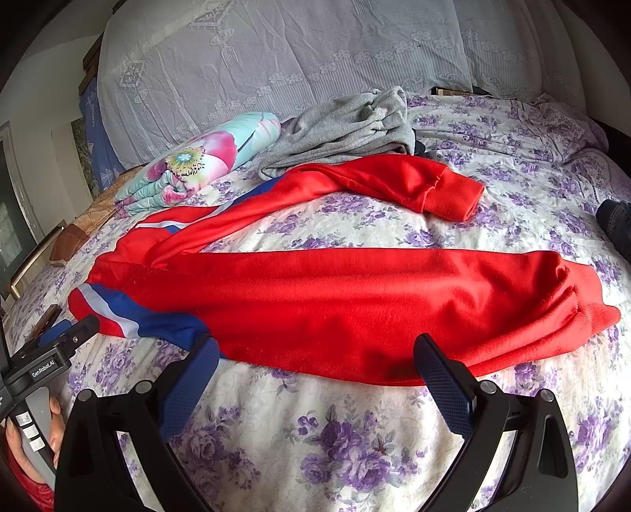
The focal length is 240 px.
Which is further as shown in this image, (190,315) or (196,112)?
(196,112)

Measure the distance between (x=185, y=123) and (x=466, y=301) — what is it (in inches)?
40.63

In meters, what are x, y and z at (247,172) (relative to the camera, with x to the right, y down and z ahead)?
(-0.163, -0.222, 0.514)

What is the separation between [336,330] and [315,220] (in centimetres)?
15.4

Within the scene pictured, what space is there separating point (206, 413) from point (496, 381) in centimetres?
17.3

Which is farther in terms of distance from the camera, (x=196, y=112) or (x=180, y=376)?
(x=196, y=112)

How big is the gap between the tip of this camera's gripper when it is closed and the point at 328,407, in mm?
41

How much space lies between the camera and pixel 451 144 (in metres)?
0.389

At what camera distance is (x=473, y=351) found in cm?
10.8

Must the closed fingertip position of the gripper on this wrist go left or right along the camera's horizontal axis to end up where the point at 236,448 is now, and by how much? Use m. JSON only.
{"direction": "left", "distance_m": 0.044}

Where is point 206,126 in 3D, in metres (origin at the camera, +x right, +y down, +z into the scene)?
(-0.414, -0.534, 0.727)

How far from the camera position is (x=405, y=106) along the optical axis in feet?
0.917

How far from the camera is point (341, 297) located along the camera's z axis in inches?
6.14

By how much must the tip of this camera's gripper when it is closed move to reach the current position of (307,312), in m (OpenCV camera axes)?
(-0.008, -0.007, 0.031)

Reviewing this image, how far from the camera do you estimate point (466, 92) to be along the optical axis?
0.414m

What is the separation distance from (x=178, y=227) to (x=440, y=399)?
16.19 inches

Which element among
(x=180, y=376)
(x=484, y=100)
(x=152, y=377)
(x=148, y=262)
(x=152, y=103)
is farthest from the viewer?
(x=152, y=103)

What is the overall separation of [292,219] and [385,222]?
0.112 m

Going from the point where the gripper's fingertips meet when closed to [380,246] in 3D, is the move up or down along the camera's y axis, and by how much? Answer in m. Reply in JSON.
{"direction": "up", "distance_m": 0.055}

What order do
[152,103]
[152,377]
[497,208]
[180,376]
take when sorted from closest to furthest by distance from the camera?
[180,376], [152,377], [497,208], [152,103]

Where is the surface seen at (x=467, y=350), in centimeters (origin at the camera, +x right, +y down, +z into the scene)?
(8.4, 4.6, 11.1)

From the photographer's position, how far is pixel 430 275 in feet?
0.500

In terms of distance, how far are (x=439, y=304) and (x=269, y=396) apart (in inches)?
4.70

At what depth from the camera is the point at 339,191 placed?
32.1 centimetres

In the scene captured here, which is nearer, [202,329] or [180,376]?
[180,376]

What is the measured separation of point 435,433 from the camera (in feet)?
0.296

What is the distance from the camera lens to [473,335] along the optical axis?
0.400ft
